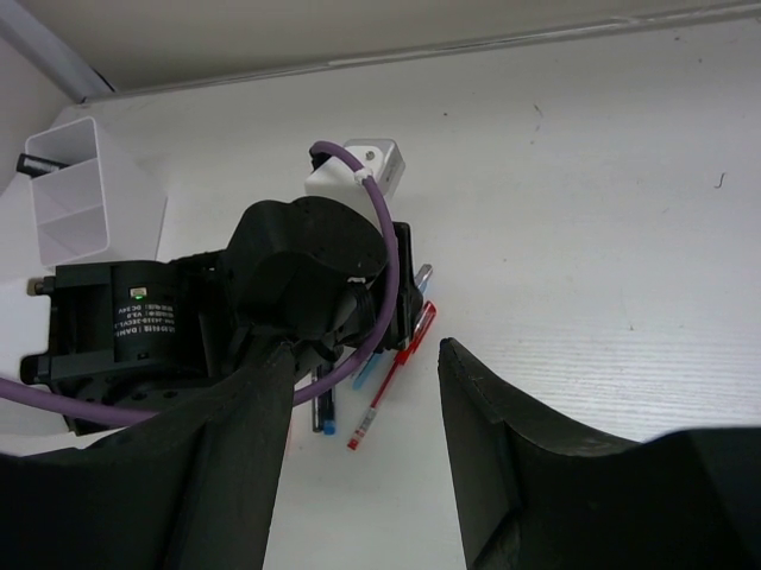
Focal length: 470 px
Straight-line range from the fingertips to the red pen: 294mm.
